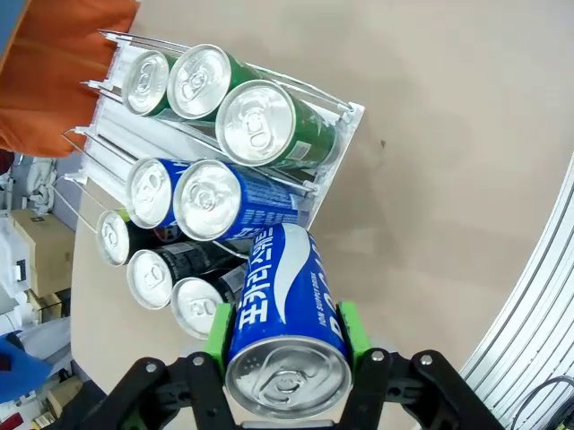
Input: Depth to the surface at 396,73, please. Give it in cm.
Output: About 28.0 cm.
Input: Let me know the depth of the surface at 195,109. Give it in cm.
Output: About 19.8 cm.
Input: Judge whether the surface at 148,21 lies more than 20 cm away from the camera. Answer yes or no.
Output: Yes.
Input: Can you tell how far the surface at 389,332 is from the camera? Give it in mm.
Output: About 315 mm.
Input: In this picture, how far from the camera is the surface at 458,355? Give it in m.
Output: About 0.290 m.
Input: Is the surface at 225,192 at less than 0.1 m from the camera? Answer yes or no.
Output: No.
